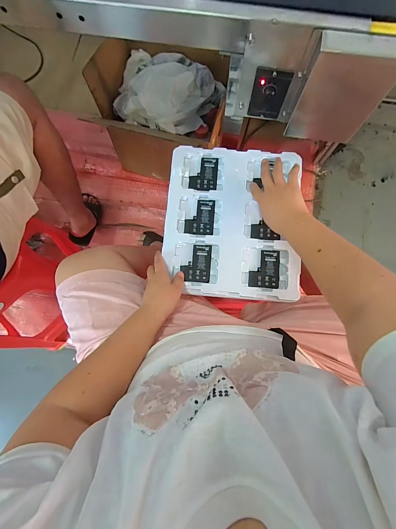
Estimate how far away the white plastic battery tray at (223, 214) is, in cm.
53.1
